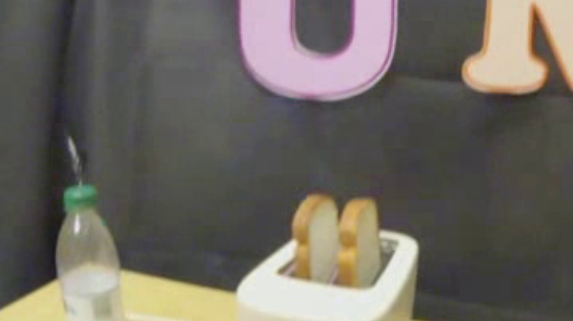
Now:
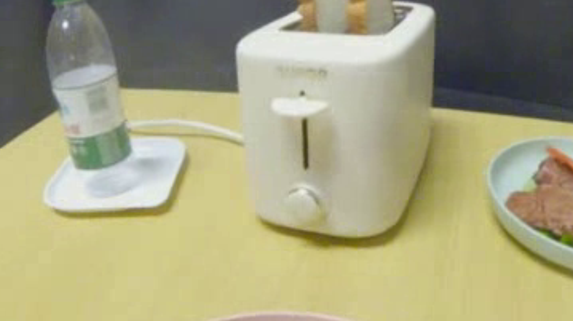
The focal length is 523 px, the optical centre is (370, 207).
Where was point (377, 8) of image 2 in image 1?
[366, 251]
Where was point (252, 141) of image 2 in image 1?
out of view
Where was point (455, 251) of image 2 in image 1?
out of view
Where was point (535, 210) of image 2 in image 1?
out of view
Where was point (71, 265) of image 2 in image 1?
out of view
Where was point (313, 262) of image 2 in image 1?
out of view
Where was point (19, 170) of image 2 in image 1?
out of view
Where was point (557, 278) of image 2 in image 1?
out of view
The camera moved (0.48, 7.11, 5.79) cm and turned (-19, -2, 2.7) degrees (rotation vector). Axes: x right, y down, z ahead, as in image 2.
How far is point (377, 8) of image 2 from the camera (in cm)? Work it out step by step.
Same point in image 1: (366, 251)
Lens distortion: too large to triangulate
Estimated depth ≈ 40.9 cm
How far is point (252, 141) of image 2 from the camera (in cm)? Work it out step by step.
Same point in image 1: out of view, so can't triangulate
Estimated depth ≈ 38.4 cm
